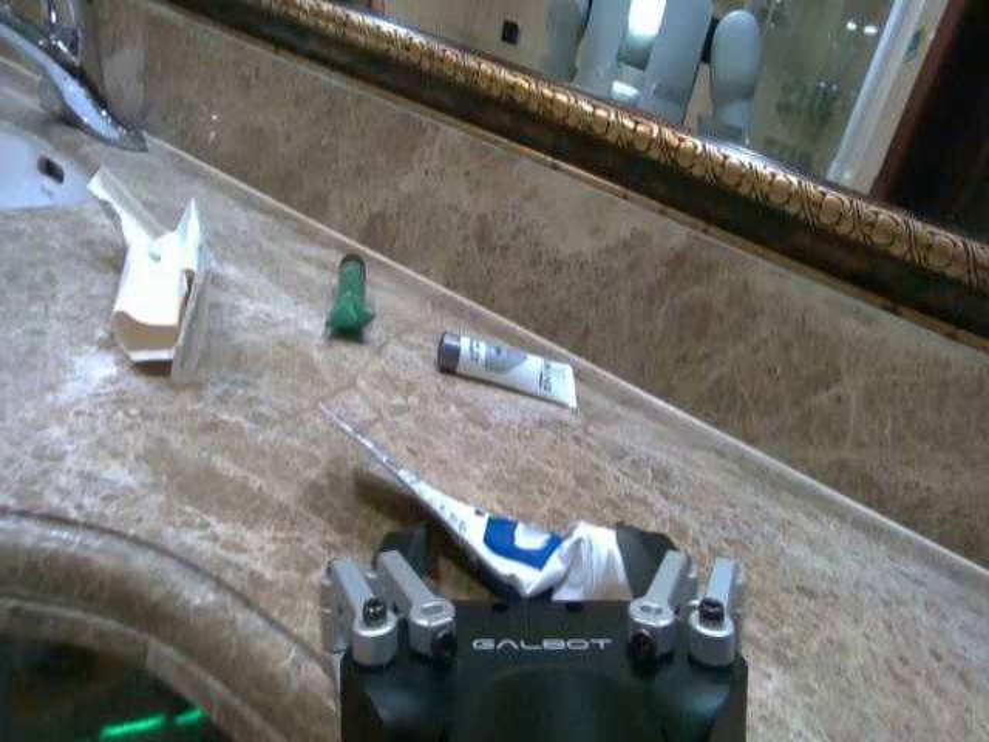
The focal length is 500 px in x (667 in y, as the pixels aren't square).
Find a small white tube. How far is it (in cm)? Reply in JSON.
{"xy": [506, 370], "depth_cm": 38.9}
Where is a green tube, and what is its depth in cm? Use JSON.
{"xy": [351, 299], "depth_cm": 37.8}
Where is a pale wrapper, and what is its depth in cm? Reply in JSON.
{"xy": [152, 285], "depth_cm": 30.1}
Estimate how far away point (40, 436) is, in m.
0.209
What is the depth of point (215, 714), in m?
0.175
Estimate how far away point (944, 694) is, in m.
0.268
